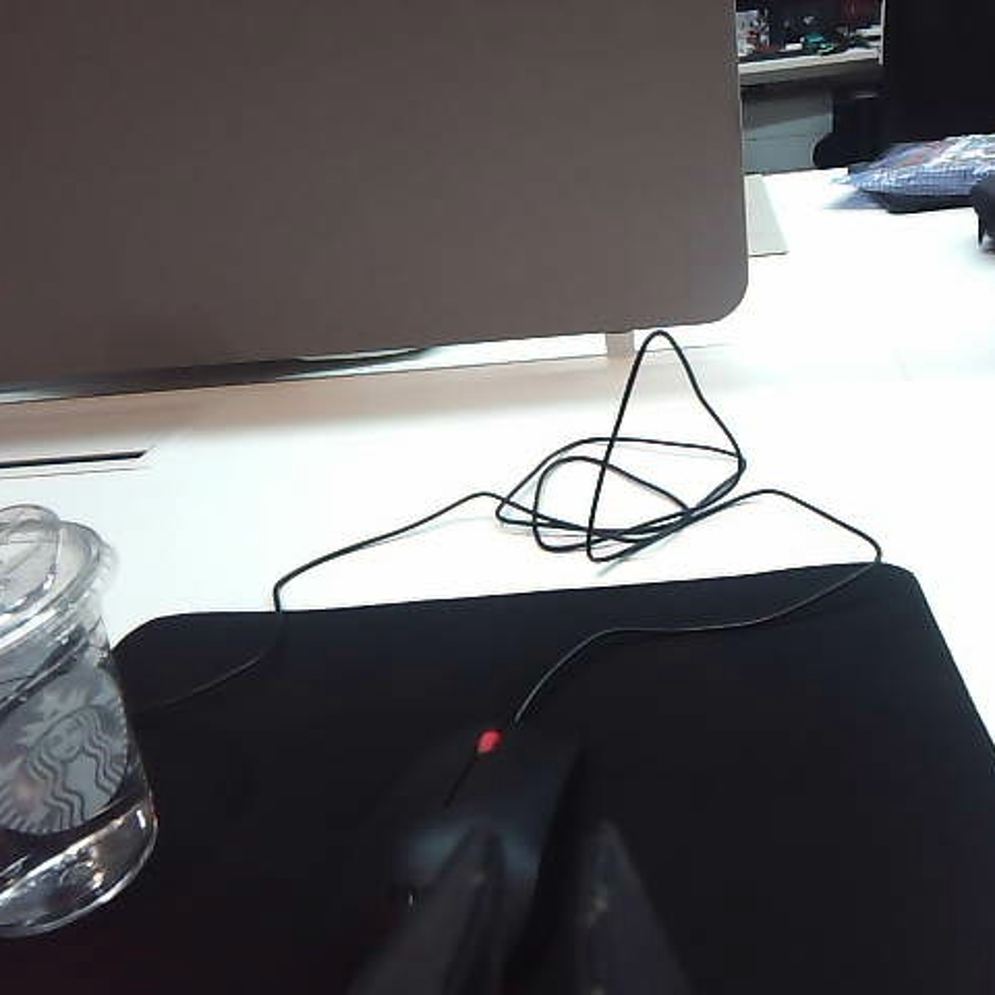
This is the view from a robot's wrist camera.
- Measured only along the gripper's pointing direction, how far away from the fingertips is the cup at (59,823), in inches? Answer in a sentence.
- Ignoring sideways offset, the cup at (59,823) is ahead of the fingertips along the gripper's axis by 4.8 in.
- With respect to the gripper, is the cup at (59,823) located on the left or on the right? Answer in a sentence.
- In the photo, the cup at (59,823) is found to the left of the gripper.
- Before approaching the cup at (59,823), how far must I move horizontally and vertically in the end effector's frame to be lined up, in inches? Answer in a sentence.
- The in-plane displacement from the gripper axis to the cup at (59,823) amounts to 6.4 in left and 5.8 in down.
